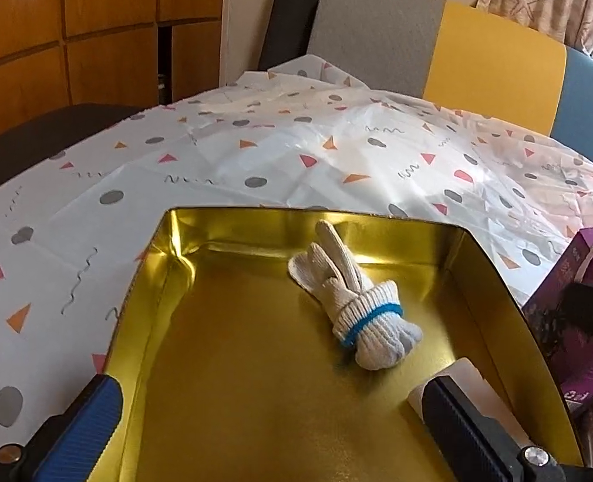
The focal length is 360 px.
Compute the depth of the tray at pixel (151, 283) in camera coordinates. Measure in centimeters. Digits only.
24.9
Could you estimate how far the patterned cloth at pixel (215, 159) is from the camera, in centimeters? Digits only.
47.3
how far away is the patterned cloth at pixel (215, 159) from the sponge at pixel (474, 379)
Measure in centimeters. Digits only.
40.3
